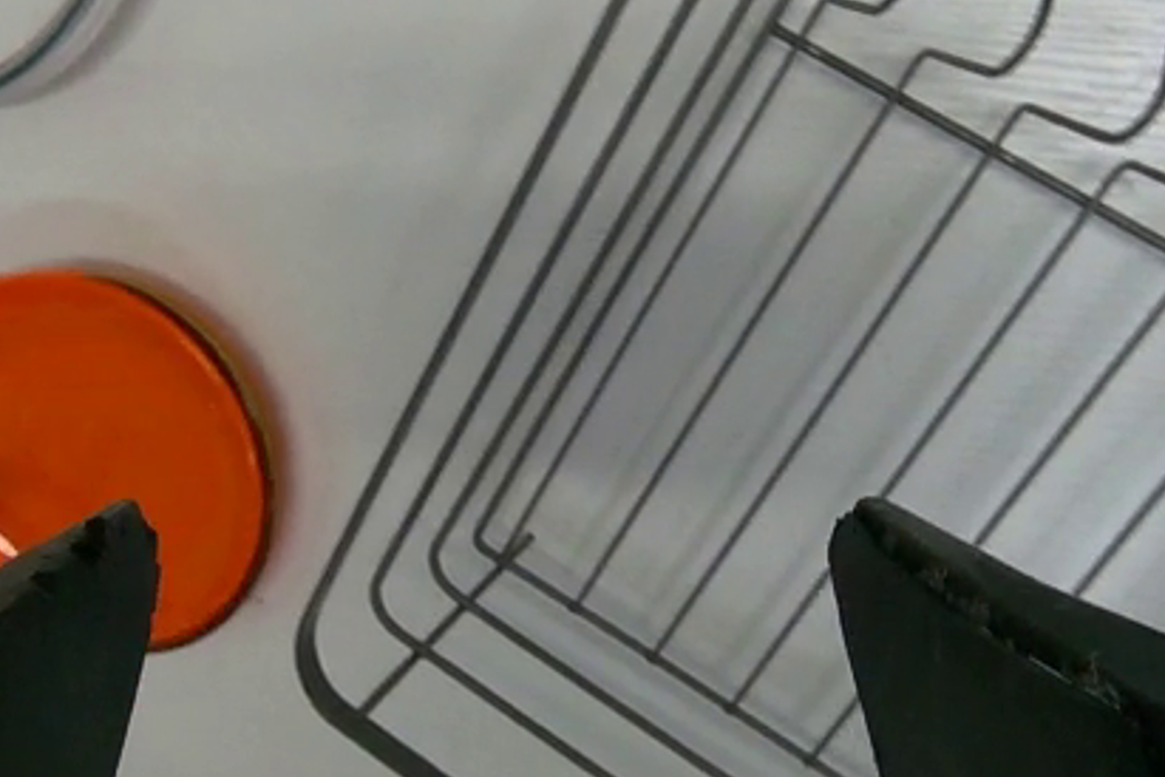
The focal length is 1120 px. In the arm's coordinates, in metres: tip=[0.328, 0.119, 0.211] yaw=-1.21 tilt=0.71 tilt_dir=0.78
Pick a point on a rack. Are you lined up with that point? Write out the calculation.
Rack: at (959, 177)
Where the gripper would land if lowered vertically: (726, 290)
Gap right in the image: about 0.067 m
Gap up in the image: about 0.036 m
Image right, in the arm's axes = (cos(yaw), sin(yaw)) = (cos(-1.21), sin(-1.21)) = (0.353, -0.936)
Image up, in the arm's axes = (-sin(yaw), cos(yaw)) = (0.936, 0.353)
Move = gap right * image right + gap up * image up = 0.067 * (0.353, -0.936) + 0.036 * (0.936, 0.353) = (0.057, -0.050) m
Target = tip + move = (0.328, 0.119) + (0.057, -0.050) = (0.385, 0.069) m
Length of the move = sqrt(0.057^2 + (-0.050)^2) = 0.076 m
Lined up (within 0.02 m)? 0.076 >= 0.02, so no
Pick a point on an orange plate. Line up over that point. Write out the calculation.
Orange plate: at (58, 395)
Where the gripper would land if lowered vertically: (726, 290)
Gap right in the image: about -0.258 m
Gap up in the image: about -0.051 m
Image right, in the arm's axes = (cos(yaw), sin(yaw)) = (cos(-1.21), sin(-1.21)) = (0.353, -0.936)
Image up, in the arm's axes = (-sin(yaw), cos(yaw)) = (0.936, 0.353)
Move = gap right * image right + gap up * image up = -0.258 * (0.353, -0.936) + (-0.051) * (0.936, 0.353) = (-0.139, 0.223) m
Target = tip + move = (0.328, 0.119) + (-0.139, 0.223) = (0.189, 0.342) m
Length of the move = sqrt((-0.139)^2 + 0.223^2) = 0.263 m
Lined up before the move (within 0.02 m)? 0.263 >= 0.02, so no
